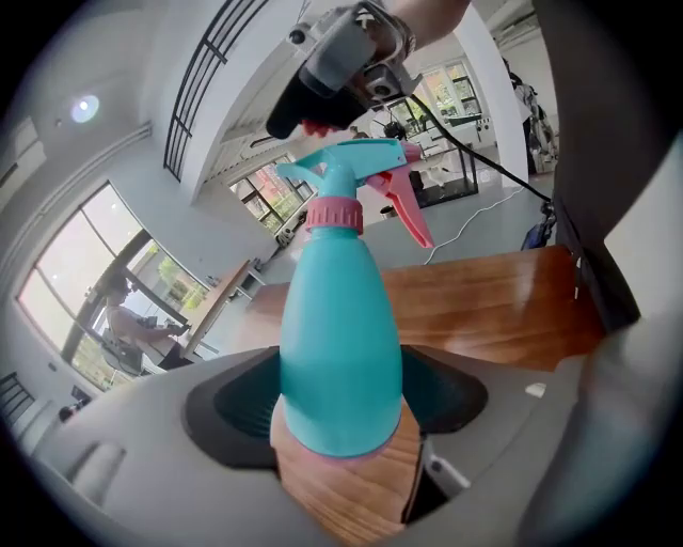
Operator: Compared with the point at (276, 272), is the teal spray bottle at (343, 343) closer to the camera?
Robot: Yes
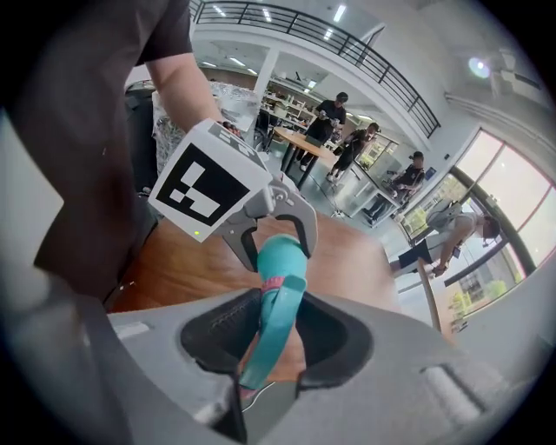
Operator: Compared with the point at (298, 162), is the point at (249, 135) closer to the camera?
Robot: Yes
